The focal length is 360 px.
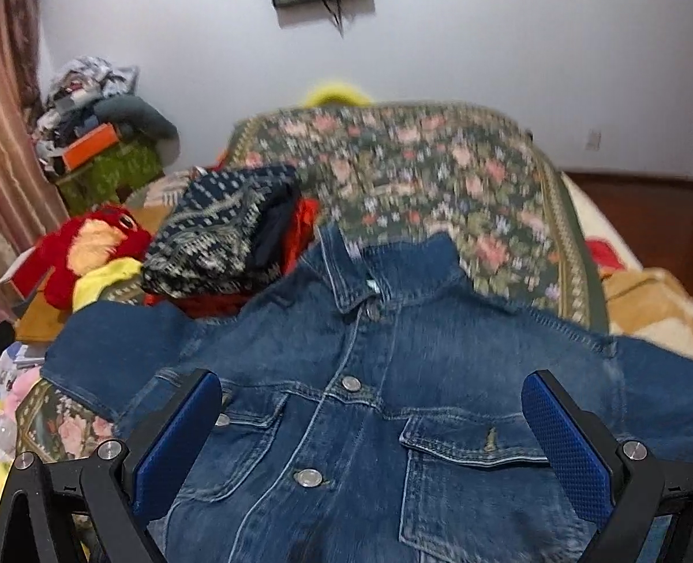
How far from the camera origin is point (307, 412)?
10.66 inches

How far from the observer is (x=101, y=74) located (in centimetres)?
123.0

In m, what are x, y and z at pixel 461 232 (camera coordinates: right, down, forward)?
(0.154, -0.065, 0.457)

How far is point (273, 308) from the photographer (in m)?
0.42

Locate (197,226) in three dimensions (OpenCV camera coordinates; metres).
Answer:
(-0.210, -0.076, 0.465)

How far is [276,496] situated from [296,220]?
40.5 centimetres

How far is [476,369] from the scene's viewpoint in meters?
0.30

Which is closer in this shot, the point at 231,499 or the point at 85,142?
the point at 231,499

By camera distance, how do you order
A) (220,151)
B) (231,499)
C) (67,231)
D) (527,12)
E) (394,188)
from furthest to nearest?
(220,151) > (527,12) > (67,231) > (394,188) > (231,499)

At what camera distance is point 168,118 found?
158.8 cm

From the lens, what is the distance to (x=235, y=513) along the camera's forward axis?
0.18 metres

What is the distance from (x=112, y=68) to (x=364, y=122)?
5.043 feet

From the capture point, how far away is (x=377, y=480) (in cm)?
21.2

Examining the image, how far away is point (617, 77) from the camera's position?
1.11m

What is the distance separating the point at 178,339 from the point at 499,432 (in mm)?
394

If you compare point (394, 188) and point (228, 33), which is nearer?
point (394, 188)

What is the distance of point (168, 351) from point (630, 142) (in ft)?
6.87

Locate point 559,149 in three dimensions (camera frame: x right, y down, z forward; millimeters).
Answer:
(1052, -656, 1449)

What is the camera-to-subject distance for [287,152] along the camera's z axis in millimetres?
723

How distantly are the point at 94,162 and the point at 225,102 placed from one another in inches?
27.63

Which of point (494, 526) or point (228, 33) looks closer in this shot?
point (494, 526)

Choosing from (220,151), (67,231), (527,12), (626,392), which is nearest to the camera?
(626,392)

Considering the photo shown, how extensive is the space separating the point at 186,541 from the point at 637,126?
2152 mm
